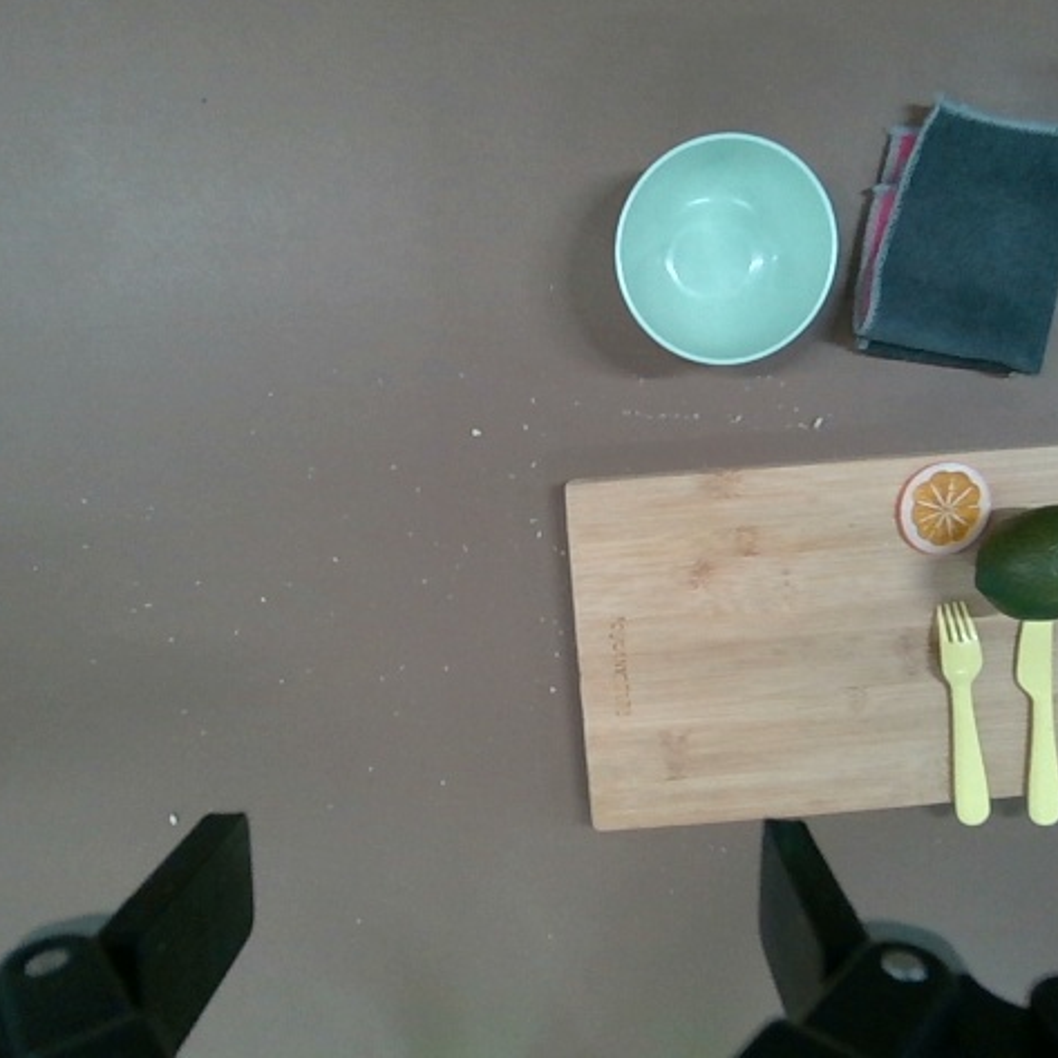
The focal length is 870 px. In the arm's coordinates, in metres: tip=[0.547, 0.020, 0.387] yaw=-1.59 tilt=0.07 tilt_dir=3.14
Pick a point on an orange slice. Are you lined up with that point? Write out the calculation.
Orange slice: pixel (947, 504)
Where the gripper would land: (547, 502)
Gap right in the picture ≈ 0.247 m
Gap up in the picture ≈ -0.001 m
Picture right, in the arm's axes = (cos(yaw), sin(yaw)) = (cos(-1.59), sin(-1.59)) = (-0.019, -1.000)
Picture up, in the arm's axes = (-sin(yaw), cos(yaw)) = (1.000, -0.019)
Move = gap right * picture right + gap up * picture up = 0.247 * (-0.019, -1.000) + (-0.001) * (1.000, -0.019) = (-0.006, -0.247) m
Goal = tip + move = (0.547, 0.020) + (-0.006, -0.247) = (0.541, -0.227) m
Distance to move = sqrt((-0.006)^2 + (-0.247)^2) = 0.247 m
Lined up (within 0.02 m)? 0.247 >= 0.02, so no
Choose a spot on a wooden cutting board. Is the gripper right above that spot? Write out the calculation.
Wooden cutting board: pixel (757, 649)
Where the gripper would land: (547, 502)
Gap right in the picture ≈ 0.133 m
Gap up in the picture ≈ -0.095 m
Picture right, in the arm's axes = (cos(yaw), sin(yaw)) = (cos(-1.59), sin(-1.59)) = (-0.019, -1.000)
Picture up, in the arm's axes = (-sin(yaw), cos(yaw)) = (1.000, -0.019)
Move = gap right * picture right + gap up * picture up = 0.133 * (-0.019, -1.000) + (-0.095) * (1.000, -0.019) = (-0.098, -0.131) m
Goal = tip + move = (0.547, 0.020) + (-0.098, -0.131) = (0.449, -0.111) m
Distance to move = sqrt((-0.098)^2 + (-0.131)^2) = 0.164 m
Lined up (within 0.02 m)? 0.164 >= 0.02, so no
